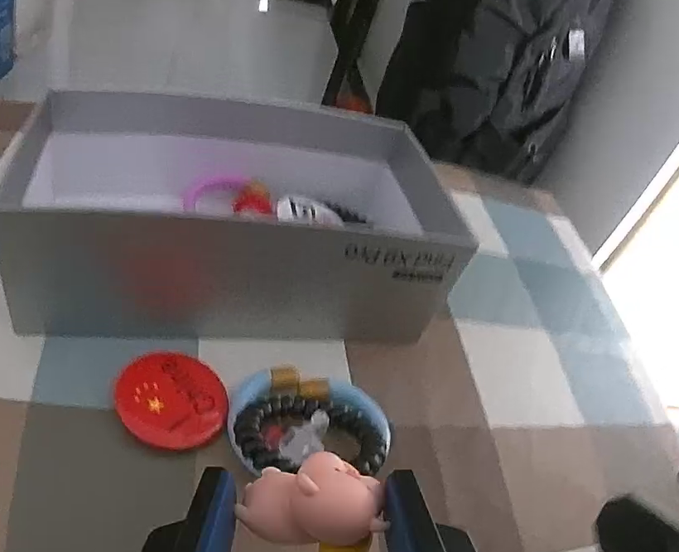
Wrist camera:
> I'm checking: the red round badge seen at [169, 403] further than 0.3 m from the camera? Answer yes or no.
No
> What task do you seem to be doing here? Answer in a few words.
Putting small trinkets into a box
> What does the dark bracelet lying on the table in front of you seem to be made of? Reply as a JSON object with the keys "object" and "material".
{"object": "dark bracelet", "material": "round beads"}
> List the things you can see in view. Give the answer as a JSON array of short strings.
["open grey box", "pink ring-shaped item", "red round badge", "black beaded bracelet", "light blue ring-shaped item", "pink pig figure", "gripper jaws", "checked tablecloth", "black bag"]
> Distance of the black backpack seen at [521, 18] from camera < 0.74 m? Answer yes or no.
Yes
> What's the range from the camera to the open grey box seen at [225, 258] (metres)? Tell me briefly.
Around 0.172 m.
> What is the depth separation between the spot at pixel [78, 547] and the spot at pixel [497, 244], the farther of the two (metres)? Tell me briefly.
Roughly 0.198 m farther from the camera.
